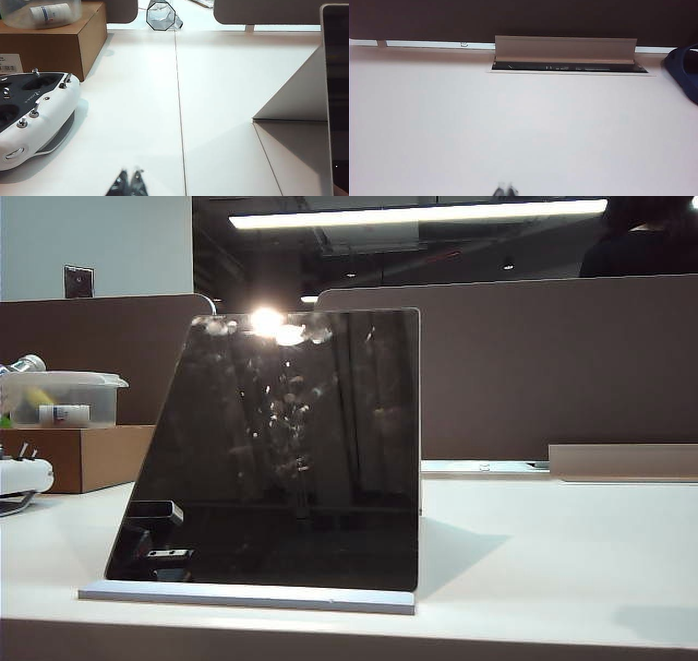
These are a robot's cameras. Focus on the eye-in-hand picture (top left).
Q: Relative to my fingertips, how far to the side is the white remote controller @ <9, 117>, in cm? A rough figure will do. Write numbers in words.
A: Left sixteen centimetres.
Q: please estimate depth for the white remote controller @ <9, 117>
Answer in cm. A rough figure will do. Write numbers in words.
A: Thirty-two centimetres.
